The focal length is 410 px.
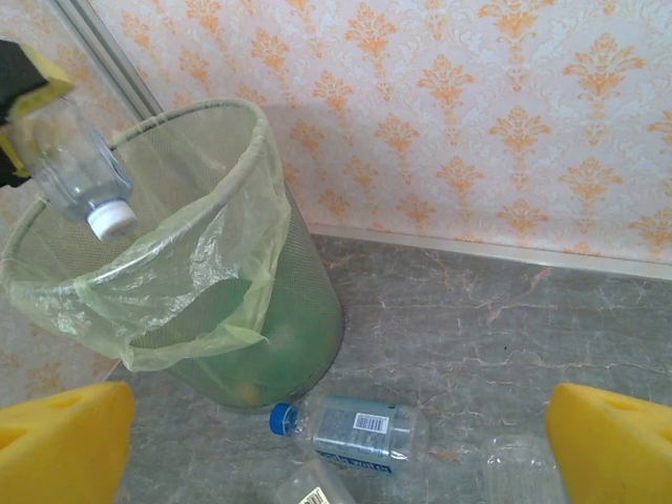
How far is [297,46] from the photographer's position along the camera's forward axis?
48.2 centimetres

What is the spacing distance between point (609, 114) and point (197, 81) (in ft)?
1.727

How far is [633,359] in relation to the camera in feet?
1.291

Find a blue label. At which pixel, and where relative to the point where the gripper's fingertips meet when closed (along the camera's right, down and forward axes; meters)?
(357, 428), offset (0.016, 0.132, 0.286)

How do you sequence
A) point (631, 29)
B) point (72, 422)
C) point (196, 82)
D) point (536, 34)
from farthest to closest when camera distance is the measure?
point (196, 82) > point (536, 34) > point (631, 29) > point (72, 422)

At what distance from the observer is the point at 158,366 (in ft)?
1.106

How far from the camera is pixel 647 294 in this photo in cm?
43.3

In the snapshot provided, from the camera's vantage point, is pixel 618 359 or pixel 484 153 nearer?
pixel 618 359

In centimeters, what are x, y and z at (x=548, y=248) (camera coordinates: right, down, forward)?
(27.0, 0.0, 53.0)

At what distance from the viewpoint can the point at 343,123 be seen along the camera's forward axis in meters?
0.538

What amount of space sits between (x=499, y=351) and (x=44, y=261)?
18.40 inches

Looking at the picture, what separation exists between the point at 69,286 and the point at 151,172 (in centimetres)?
24.5

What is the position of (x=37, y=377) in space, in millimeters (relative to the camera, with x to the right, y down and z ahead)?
(-453, 193, 608)

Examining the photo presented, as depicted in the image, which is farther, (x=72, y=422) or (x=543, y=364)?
(x=543, y=364)

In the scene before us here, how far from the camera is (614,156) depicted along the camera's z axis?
409mm

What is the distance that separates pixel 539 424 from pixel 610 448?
363 millimetres

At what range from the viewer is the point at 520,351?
43.6 centimetres

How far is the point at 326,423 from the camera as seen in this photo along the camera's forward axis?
394 millimetres
